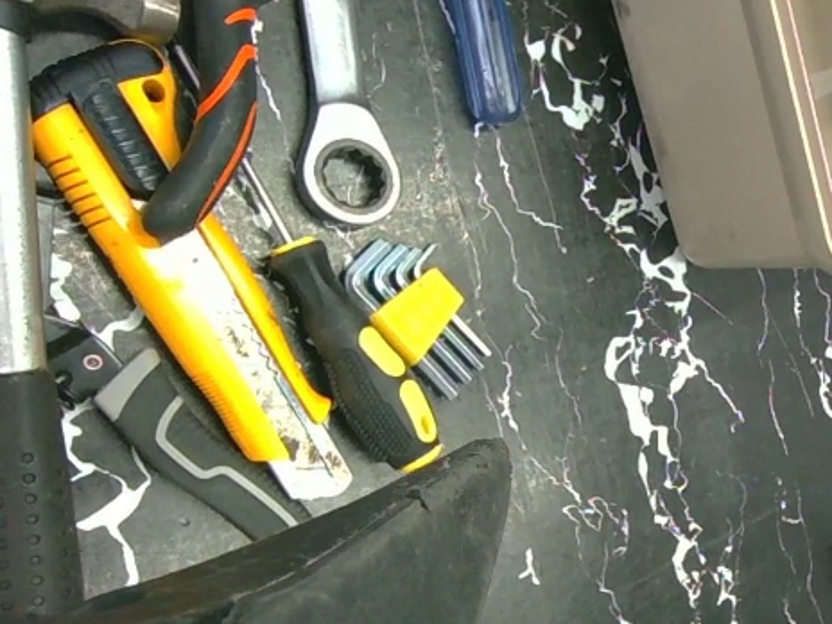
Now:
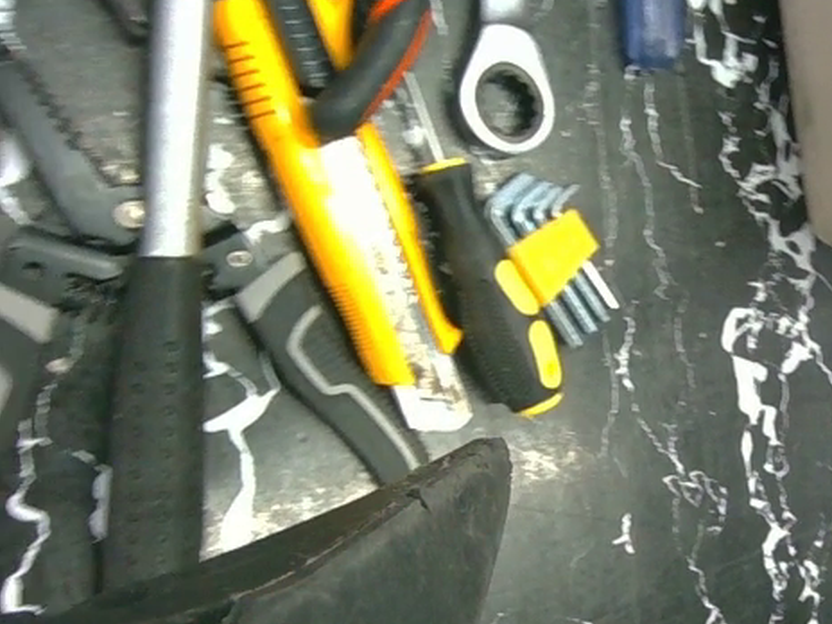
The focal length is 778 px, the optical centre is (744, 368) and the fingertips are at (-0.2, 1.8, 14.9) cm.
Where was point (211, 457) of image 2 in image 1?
[88, 555]
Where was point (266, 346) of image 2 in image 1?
[132, 441]
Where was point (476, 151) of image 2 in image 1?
[328, 225]
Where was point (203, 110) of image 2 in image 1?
[33, 227]
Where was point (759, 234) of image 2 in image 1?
[629, 264]
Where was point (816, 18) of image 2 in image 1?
[653, 56]
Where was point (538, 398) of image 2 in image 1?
[418, 453]
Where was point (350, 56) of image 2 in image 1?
[179, 156]
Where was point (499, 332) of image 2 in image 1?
[369, 397]
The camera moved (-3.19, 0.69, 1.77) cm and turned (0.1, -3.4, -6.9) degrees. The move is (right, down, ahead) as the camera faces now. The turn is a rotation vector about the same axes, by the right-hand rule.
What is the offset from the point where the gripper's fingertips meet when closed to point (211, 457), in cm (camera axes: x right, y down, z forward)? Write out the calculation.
Match in image 1: (88, 555)
Lens distortion: small
Corrected for the turn = (88, 555) rotated by (-0.1, 3.4, 6.9) degrees = (146, 474)
Shift in x = 146 - 211 = -65 px
Pixels from centre = 146 - 744 = -598 px
Depth = (focal length × move right - pixels from centre × move ahead) / shift = (778 × (-3.19) - (-598) × 1.77) / (-65) = (-2481.82 - (-1058.46)) / (-65) = -1423.36 / (-65) = 21.9 cm
Right of the camera ≈ -15.3 cm
Down from the camera ≈ 2.5 cm
Offset = (right, down, depth) - fingertips = (-15.3, 2.5, 21.9) - (-0.2, 1.8, 14.9) = (-15.1, 0.7, 7.0) cm
Would the fingertips close on that exact spot? no
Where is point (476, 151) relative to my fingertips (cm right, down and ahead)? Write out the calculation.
Match in image 1: (328, 225)
Lens distortion: small
Corrected for the turn = (328, 225) rotated by (-0.1, 3.4, 6.9) degrees = (405, 186)
Shift in x = 405 - 476 = -71 px
Pixels from centre = 405 - 744 = -339 px
Depth = (focal length × move right - pixels from centre × move ahead) / shift = (778 × (-3.19) - (-339) × 1.77) / (-71) = (-2481.82 - (-600.03)) / (-71) = -1881.79 / (-71) = 26.5 cm
Right of the camera = (x - centre x) × depth / focal length = (476 - 744) × 26.5 / 778 = -9.1 cm
Down from the camera = (y - centre y) × depth / focal length = (151 - 368) × 26.5 / 778 = -7.4 cm
Offset = (right, down, depth) - fingertips = (-9.1, -7.4, 26.5) - (-0.2, 1.8, 14.9) = (-8.9, -9.2, 11.6) cm
Would the fingertips close on that exact spot? no
